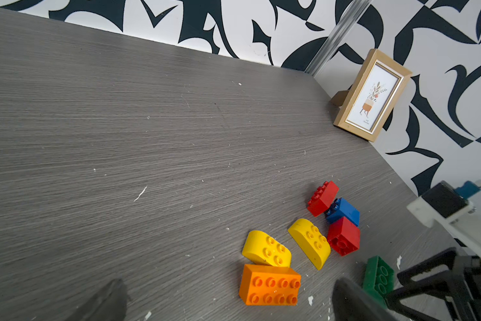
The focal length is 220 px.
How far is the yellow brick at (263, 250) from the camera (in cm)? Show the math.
Real span: about 6.0 cm
Edge pixels: (245, 241), (290, 263)
Apparent span = sqrt((290 - 245)^2 + (263 - 241)^2) = 50 px
Depth = focal length * real span / apparent span = 220 * 6.0 / 50 = 26.4 cm
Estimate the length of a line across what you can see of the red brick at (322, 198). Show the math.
Real span: about 6.8 cm
Edge pixels: (311, 213), (334, 182)
Apparent span = sqrt((334 - 311)^2 + (213 - 182)^2) = 39 px
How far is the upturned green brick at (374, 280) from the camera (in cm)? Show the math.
Real span: about 4.5 cm
Edge pixels: (363, 278), (394, 284)
Apparent span = sqrt((394 - 363)^2 + (284 - 278)^2) = 32 px
Depth = focal length * real span / apparent span = 220 * 4.5 / 32 = 30.9 cm
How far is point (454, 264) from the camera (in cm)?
23.9
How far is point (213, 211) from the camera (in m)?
0.282
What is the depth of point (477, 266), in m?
0.231
